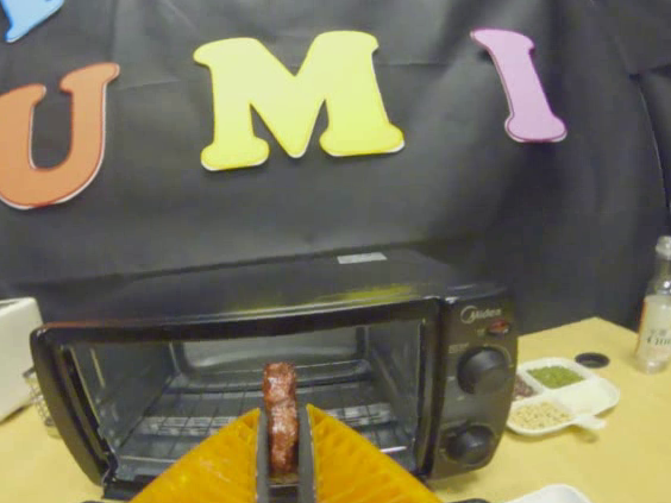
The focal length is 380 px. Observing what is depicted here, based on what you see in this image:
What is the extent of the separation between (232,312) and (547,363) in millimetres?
423

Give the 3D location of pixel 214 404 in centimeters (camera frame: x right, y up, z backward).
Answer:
(-12.4, -18.7, -36.1)

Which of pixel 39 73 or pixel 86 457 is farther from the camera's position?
pixel 39 73

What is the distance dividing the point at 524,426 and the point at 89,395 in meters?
0.40

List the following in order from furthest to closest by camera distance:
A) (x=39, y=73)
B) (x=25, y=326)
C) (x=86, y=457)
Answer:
(x=39, y=73), (x=25, y=326), (x=86, y=457)

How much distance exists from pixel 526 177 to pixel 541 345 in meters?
0.37

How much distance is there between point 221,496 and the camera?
73 mm

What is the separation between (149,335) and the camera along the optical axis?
8.38 inches

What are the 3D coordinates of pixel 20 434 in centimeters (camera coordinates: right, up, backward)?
(-39.0, -27.0, -30.2)

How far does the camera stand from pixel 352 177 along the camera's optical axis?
637 millimetres

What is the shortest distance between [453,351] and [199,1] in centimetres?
82.0

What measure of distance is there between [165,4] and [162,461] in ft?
2.88

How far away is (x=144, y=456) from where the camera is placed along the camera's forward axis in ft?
0.84

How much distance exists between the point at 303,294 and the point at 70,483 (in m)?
0.33

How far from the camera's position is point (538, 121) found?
0.66 meters

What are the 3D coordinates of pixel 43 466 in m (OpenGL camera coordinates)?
(-0.307, -0.272, -0.254)

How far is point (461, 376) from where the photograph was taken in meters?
0.23

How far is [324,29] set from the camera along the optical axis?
63.1cm

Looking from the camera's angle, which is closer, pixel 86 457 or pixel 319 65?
pixel 86 457

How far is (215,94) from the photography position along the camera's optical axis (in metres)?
0.60

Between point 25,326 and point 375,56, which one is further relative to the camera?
point 375,56

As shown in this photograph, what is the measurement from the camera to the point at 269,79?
618 mm

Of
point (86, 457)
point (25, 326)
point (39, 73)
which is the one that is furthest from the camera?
point (39, 73)
